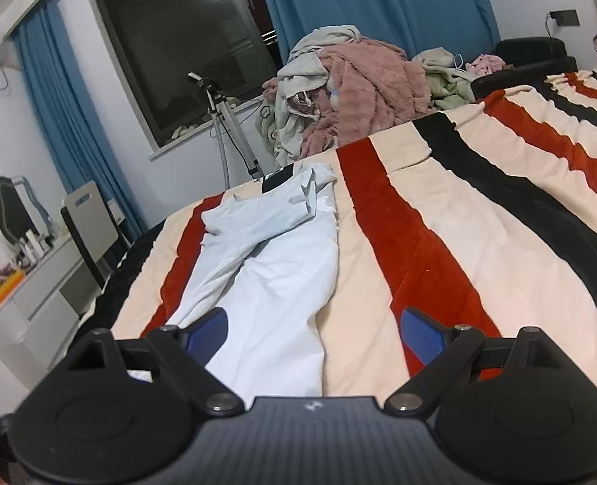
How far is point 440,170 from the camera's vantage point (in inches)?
20.79

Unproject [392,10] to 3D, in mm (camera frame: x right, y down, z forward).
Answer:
(525, -1349, 1386)

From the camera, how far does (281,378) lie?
25.1 cm

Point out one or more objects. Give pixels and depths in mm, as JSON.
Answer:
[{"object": "bed", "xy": [457, 245], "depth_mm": 339}]

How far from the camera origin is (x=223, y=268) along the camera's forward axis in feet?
1.508

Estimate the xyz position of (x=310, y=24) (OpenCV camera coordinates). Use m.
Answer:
(0.052, -1.212, 1.436)

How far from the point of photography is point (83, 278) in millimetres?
1392

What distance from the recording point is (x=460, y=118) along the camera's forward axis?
624 millimetres

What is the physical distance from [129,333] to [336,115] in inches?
45.46

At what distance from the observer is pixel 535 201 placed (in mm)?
325

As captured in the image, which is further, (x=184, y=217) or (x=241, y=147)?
(x=241, y=147)

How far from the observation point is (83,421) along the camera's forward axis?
0.042 meters

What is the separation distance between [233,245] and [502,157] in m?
0.503

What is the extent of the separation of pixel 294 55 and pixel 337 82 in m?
0.392

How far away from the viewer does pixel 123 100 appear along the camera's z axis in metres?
1.650

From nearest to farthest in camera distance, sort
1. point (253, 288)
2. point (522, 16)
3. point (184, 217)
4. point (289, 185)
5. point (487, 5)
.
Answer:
point (253, 288), point (289, 185), point (184, 217), point (522, 16), point (487, 5)

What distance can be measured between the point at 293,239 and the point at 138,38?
2006mm

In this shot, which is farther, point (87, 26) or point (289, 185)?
point (87, 26)
